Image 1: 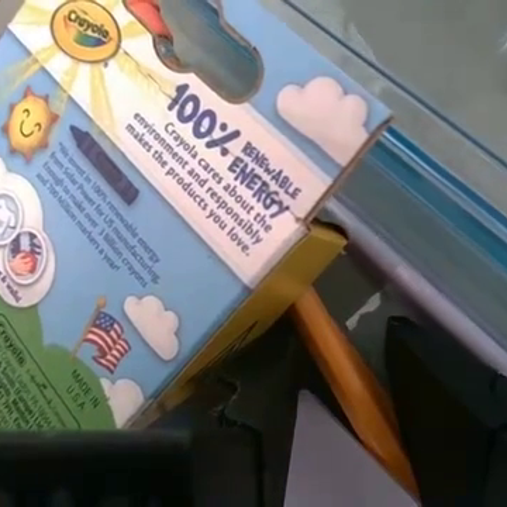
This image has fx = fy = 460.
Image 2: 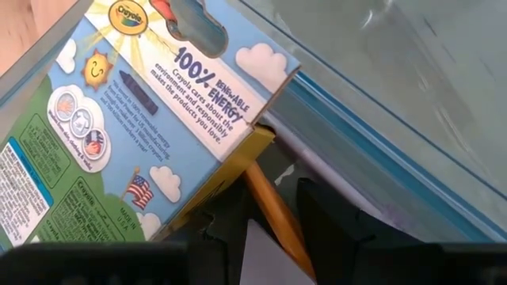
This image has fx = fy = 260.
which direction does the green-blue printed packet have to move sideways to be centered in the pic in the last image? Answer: right
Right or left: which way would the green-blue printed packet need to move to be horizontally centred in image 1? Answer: right
